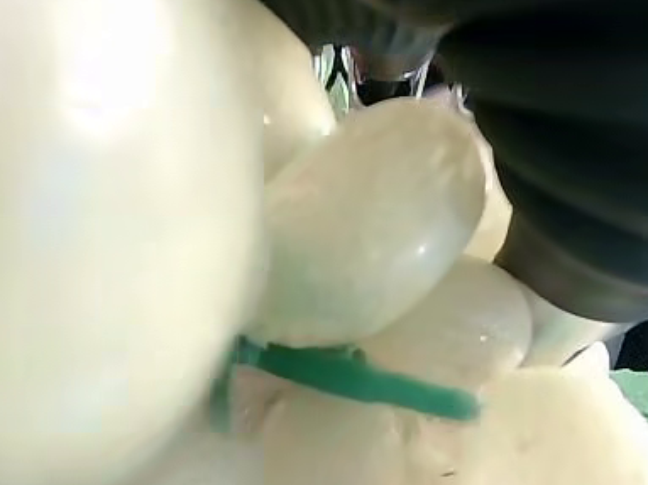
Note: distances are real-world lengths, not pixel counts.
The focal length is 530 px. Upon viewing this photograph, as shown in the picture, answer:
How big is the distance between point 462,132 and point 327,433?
0.046 m

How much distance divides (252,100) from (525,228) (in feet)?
0.131

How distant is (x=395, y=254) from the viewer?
0.068m

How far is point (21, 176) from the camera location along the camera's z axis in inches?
2.24

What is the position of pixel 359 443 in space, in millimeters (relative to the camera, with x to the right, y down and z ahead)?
(5, 30, 75)

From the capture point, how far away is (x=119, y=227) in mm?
63

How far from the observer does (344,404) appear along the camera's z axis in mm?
76

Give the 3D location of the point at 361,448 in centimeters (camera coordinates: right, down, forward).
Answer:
(0.6, 3.1, 7.5)

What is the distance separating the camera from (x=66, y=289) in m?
0.061

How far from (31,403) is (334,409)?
4.0 centimetres

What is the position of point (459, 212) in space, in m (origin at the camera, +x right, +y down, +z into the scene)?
(0.018, -0.004, 0.071)

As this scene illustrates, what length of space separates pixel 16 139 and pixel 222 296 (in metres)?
0.030

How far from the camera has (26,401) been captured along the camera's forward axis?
6.4 centimetres

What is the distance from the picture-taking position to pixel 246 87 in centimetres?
7.4

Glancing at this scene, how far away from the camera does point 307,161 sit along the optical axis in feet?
0.248

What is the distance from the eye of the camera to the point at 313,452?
76mm

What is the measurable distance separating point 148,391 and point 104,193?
0.027 meters

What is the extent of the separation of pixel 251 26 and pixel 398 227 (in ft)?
0.108
